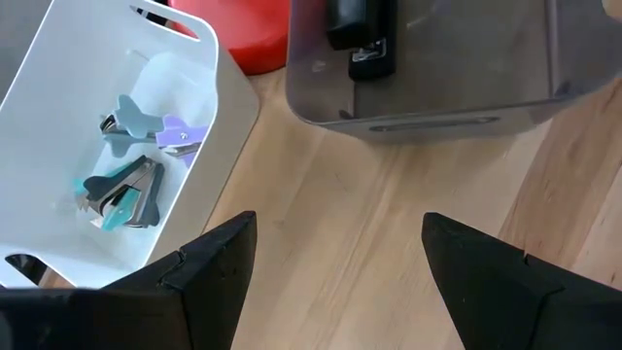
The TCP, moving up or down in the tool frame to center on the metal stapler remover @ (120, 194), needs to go 42 mm down.
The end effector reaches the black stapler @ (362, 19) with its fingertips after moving 19 mm to the right, 80 mm up and 114 mm forward.
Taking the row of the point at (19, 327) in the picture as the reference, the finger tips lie above it.
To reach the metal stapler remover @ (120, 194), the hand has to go left.
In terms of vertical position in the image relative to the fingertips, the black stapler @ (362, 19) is further up.
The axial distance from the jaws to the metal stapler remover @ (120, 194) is 131 mm.
